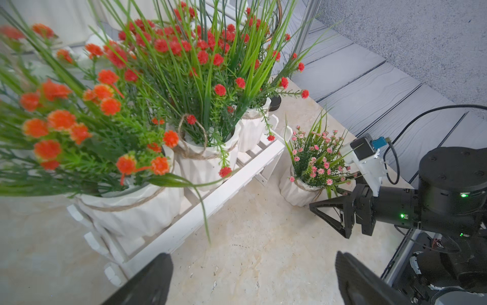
Robot self-check: advance 8.5 centimetres in gripper direction; still short of the white pot seen at (252, 125)? Answer: yes
Where do I need to move, side to side and up and down, to be pointing at the white pot seen at (252, 125)? Say it as you would aloud. Answer: right by one centimetre / up by two centimetres
